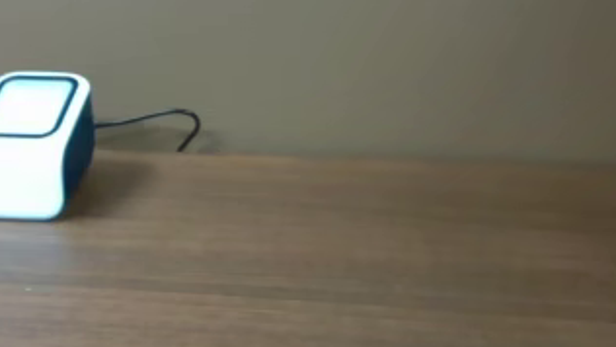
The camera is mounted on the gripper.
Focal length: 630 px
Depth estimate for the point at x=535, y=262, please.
The estimated depth of the point at x=535, y=262 from the camera is 473 mm.
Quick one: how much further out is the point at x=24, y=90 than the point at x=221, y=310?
The point at x=24, y=90 is farther from the camera than the point at x=221, y=310 by 130 mm.
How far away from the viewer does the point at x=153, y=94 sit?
Along the camera's viewing axis, the point at x=153, y=94 is 623 mm out.
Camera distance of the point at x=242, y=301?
From where the picture was taken, the point at x=242, y=301 is about 418 mm away.
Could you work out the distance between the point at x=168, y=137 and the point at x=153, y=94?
As the crow flies, the point at x=168, y=137 to the point at x=153, y=94 is 47 mm.
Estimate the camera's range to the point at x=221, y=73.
The camera depth at the point at x=221, y=73 is 613 mm.
